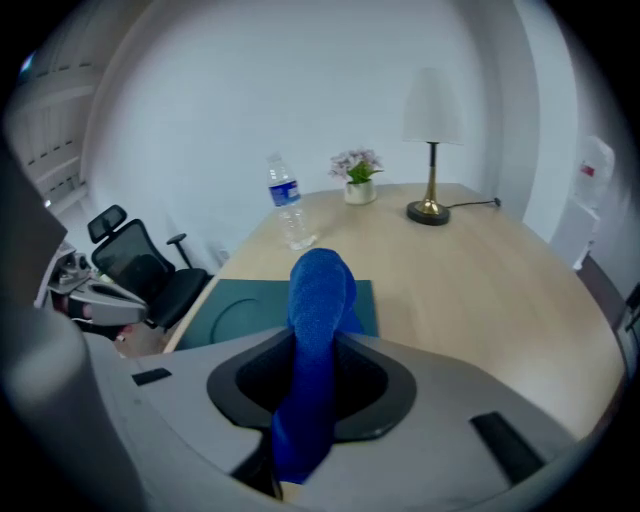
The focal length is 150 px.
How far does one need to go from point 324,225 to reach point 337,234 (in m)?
0.073

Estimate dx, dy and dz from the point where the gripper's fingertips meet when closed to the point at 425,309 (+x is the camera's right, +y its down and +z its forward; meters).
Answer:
(0.172, 0.030, 0.086)

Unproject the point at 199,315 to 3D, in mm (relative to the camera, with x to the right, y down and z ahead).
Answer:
(-176, 90, 182)

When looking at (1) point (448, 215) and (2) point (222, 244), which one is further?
(2) point (222, 244)

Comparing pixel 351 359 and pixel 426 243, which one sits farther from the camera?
pixel 426 243

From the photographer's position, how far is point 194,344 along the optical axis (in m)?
0.144

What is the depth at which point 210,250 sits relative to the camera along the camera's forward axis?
1.171 metres

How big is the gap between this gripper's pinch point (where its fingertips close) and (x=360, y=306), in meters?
0.071

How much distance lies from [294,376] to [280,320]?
8.0cm

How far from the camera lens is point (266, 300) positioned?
18.5 centimetres

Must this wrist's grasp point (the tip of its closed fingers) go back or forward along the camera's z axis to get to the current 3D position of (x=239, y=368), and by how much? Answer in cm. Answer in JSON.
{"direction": "back", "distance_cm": 5.4}

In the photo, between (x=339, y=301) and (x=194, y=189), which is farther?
(x=194, y=189)

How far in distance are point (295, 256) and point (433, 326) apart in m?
0.307

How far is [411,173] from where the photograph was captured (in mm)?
652

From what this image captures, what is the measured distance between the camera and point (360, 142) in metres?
0.611

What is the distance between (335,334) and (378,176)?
0.821 meters

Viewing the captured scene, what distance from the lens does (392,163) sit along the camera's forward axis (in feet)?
2.110

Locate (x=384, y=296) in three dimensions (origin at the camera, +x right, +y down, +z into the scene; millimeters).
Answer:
(110, 67, 229)

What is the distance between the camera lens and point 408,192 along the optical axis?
0.575 m

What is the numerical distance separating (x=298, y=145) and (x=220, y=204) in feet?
2.152

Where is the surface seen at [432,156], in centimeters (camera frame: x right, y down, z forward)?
(29.6, -25.5, 28.9)

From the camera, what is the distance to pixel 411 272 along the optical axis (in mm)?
254

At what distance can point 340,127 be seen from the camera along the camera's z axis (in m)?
0.582

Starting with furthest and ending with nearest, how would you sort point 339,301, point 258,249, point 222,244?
1. point 222,244
2. point 258,249
3. point 339,301

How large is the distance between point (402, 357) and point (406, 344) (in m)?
0.142

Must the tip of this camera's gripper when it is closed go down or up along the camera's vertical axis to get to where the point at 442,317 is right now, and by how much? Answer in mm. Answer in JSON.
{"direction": "down", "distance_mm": 39}

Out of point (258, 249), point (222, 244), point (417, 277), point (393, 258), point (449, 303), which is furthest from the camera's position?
point (222, 244)
